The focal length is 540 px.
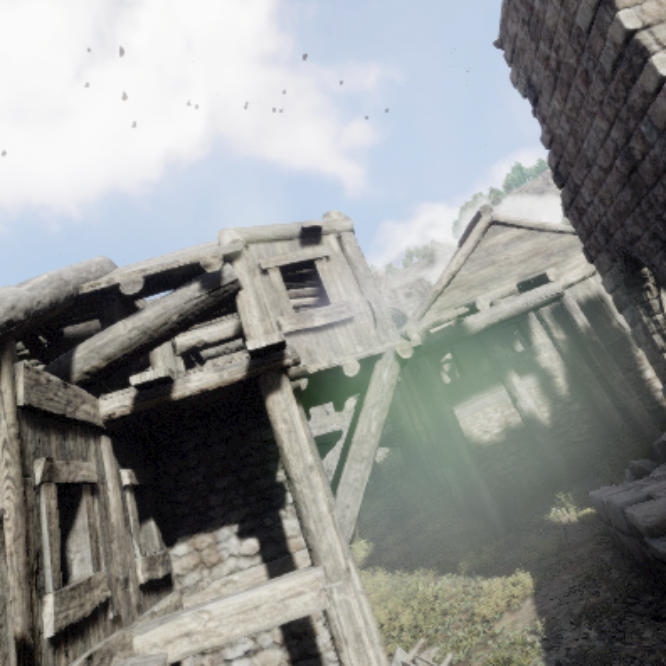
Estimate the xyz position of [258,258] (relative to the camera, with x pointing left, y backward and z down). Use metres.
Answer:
(1.49, -10.26, -1.50)

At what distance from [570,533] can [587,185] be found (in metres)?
7.64

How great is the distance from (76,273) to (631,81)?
28.2 ft

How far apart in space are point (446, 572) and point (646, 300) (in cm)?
817

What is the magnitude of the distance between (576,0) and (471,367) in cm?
1156

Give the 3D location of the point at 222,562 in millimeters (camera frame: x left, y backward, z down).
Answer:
(1751, -8775, 3462)

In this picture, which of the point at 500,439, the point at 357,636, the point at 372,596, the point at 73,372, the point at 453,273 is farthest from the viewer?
the point at 453,273

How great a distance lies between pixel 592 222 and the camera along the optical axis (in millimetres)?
11689

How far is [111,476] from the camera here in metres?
6.91

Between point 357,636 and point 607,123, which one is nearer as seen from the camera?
point 357,636

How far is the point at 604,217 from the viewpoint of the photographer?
36.1 ft

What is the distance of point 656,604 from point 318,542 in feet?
17.7

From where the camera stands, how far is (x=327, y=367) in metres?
9.76

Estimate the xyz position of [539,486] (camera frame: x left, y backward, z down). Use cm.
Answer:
(-592, -1702, 432)

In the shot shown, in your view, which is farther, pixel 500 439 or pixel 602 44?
pixel 500 439

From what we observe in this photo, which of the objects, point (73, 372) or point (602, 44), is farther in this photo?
point (602, 44)

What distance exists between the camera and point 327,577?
671 centimetres

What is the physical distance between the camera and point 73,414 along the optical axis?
6126 mm

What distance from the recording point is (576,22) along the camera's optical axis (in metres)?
8.61

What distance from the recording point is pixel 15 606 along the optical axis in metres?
4.32

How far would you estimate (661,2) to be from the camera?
24.1 ft

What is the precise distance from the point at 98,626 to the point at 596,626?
720 centimetres

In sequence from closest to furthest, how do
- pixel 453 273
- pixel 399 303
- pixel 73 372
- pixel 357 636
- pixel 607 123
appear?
pixel 357 636 < pixel 73 372 < pixel 607 123 < pixel 453 273 < pixel 399 303
